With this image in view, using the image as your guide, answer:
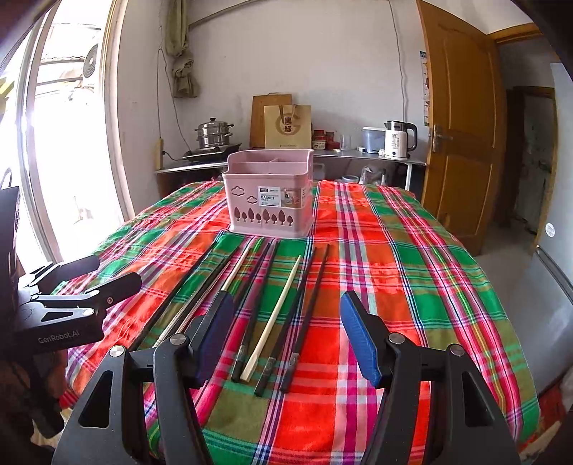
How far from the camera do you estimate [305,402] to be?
139 millimetres

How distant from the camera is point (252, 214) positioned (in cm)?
37.9

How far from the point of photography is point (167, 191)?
1533mm

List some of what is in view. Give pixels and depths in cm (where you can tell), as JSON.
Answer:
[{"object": "steamer pot", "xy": [213, 134], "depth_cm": 135.4}, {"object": "kettle", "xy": [398, 140], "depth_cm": 106.0}, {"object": "counter", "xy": [343, 153], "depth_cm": 125.6}, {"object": "wooden door", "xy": [462, 132]}]

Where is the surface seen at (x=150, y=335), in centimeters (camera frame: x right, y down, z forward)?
(-14.7, 10.5, 19.2)

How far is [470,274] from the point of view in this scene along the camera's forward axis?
0.795 feet

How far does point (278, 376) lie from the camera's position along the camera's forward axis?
162 millimetres

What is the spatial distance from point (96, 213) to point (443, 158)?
2562 millimetres

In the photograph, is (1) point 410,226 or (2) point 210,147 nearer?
(1) point 410,226

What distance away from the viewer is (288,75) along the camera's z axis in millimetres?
1345

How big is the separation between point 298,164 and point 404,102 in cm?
159.5

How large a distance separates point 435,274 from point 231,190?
1.155 ft

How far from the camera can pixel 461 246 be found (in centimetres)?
31.4

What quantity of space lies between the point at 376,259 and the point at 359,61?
1697 mm

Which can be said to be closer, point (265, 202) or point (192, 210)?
point (265, 202)

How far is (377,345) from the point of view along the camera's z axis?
7.0 centimetres

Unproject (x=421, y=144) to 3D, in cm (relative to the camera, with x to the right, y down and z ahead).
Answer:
(110.2, -77.4, 140.4)

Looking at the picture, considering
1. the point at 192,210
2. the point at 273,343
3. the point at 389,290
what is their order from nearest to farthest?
1. the point at 273,343
2. the point at 389,290
3. the point at 192,210
